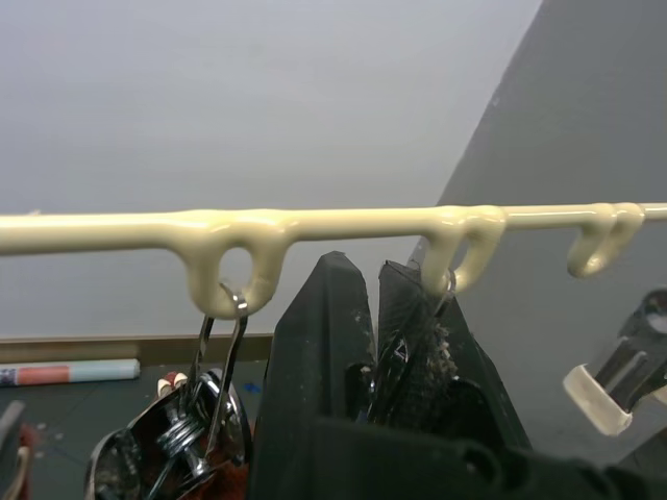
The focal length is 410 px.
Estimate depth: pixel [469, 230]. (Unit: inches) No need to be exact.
3
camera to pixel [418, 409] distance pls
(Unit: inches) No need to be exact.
3
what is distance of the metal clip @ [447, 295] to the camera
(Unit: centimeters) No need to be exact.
8
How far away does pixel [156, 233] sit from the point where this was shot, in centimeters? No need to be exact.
7
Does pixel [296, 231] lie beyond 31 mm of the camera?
yes
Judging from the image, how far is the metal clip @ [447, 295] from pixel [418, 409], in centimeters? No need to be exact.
2
